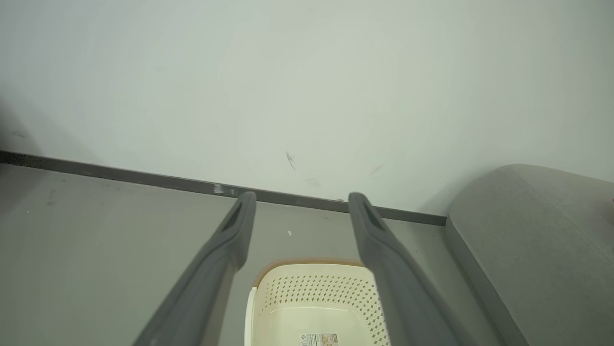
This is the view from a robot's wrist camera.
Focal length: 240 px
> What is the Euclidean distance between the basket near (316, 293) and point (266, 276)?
approximately 0.147m
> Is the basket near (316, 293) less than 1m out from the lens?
yes
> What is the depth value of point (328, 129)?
approximately 0.587m
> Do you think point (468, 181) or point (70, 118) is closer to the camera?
point (70, 118)
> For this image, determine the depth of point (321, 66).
approximately 0.491m
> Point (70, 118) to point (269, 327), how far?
approximately 0.679m
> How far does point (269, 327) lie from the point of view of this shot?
approximately 0.458m
